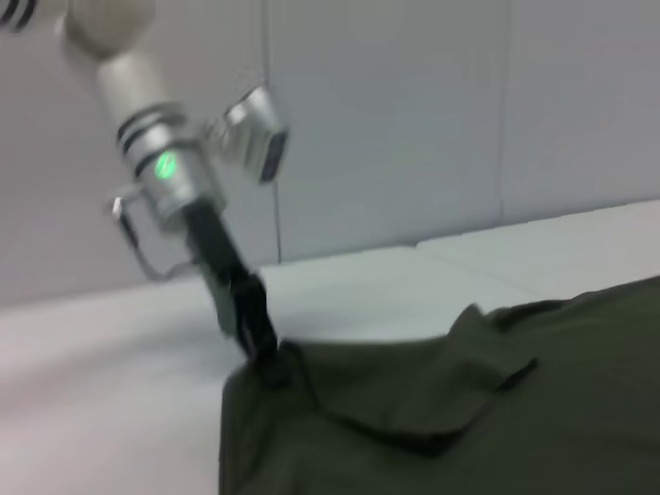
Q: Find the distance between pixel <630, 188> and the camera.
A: 116.8 cm.
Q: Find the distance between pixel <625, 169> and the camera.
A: 115.2 cm.
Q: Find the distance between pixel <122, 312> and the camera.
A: 73.4 cm.
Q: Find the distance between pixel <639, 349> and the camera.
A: 54.1 cm.
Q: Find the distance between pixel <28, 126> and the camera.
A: 73.4 cm.
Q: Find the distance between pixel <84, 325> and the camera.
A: 70.1 cm.
